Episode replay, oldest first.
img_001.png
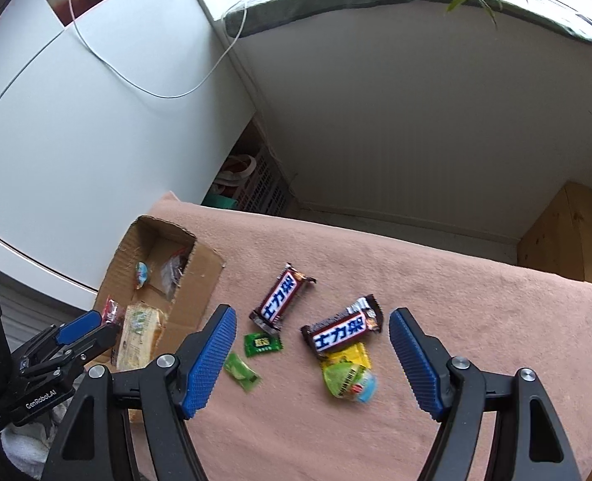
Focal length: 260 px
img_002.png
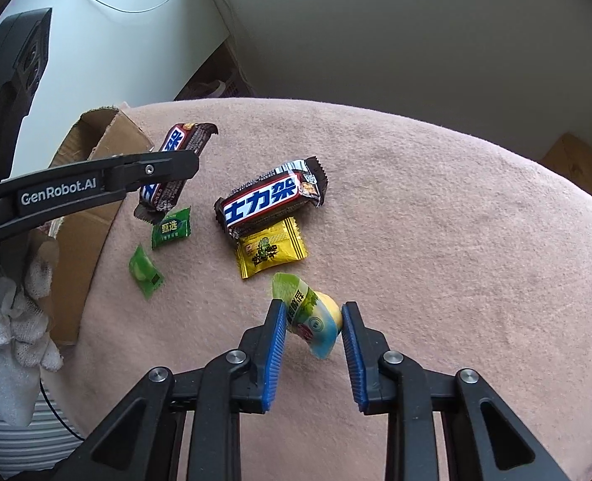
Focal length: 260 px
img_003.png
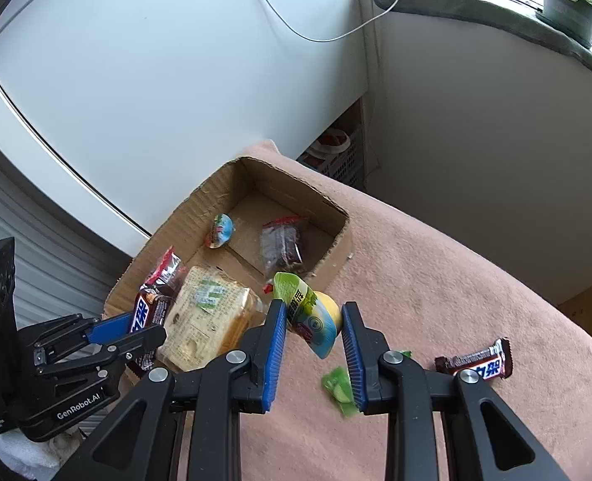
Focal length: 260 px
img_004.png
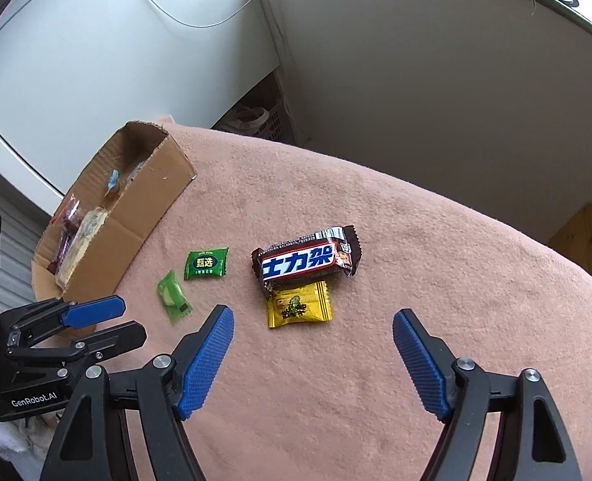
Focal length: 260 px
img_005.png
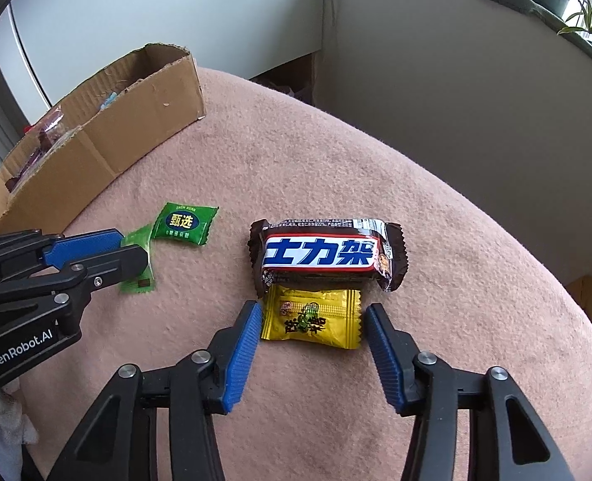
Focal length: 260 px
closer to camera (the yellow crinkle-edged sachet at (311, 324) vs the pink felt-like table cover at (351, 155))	the yellow crinkle-edged sachet
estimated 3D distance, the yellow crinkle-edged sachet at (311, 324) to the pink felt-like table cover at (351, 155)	12 cm
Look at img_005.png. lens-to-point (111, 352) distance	11 cm
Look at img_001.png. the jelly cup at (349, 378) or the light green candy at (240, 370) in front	the jelly cup
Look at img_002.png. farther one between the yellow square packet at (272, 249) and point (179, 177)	the yellow square packet at (272, 249)
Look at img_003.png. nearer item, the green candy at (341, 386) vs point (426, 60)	the green candy at (341, 386)
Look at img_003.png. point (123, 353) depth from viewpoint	13 cm
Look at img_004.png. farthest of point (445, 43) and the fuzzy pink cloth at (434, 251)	point (445, 43)
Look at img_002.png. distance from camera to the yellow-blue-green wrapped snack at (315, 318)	11 cm
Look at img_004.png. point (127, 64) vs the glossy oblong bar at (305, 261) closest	the glossy oblong bar at (305, 261)
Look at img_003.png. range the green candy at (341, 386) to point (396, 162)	75 cm
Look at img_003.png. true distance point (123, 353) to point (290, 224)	19 cm
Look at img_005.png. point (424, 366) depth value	7 cm
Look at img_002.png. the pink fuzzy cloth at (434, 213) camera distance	15 cm
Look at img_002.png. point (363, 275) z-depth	15 cm
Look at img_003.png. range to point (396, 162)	77 cm
